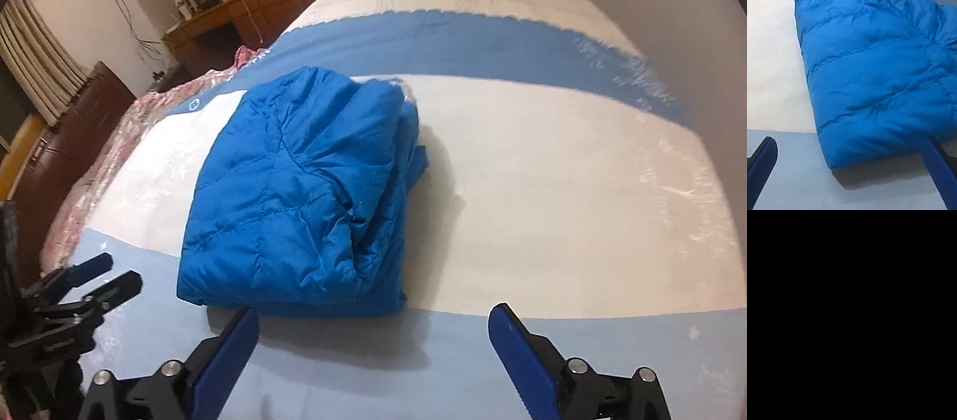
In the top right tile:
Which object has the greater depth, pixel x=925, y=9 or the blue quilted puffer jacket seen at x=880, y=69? pixel x=925, y=9
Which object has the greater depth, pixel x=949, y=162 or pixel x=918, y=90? pixel x=918, y=90
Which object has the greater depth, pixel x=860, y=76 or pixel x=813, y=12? pixel x=813, y=12
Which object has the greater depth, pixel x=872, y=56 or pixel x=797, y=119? pixel x=797, y=119
